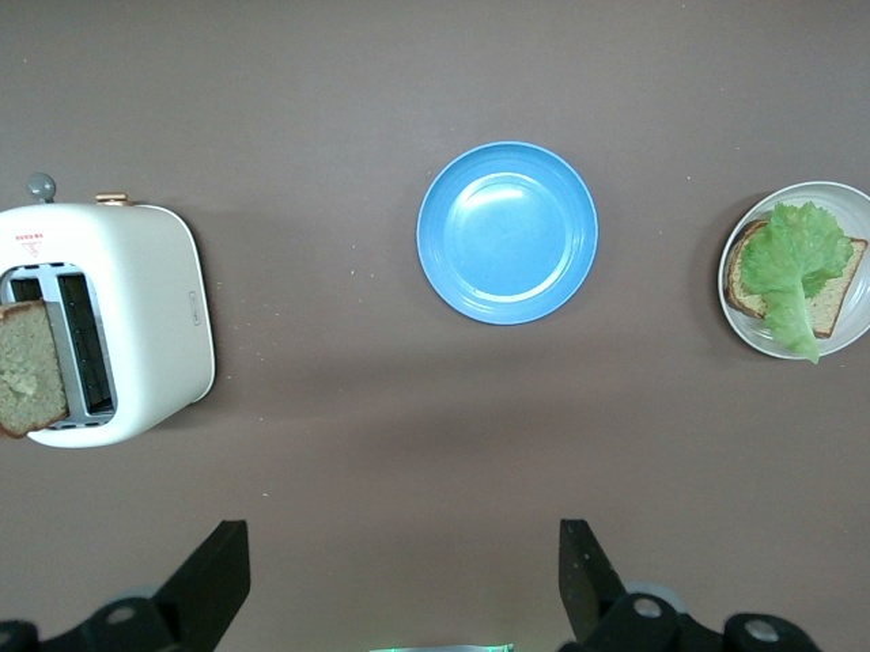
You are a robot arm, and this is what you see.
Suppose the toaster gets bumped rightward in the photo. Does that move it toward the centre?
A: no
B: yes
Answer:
B
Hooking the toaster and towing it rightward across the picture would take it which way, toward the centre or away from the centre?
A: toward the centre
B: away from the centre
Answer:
A
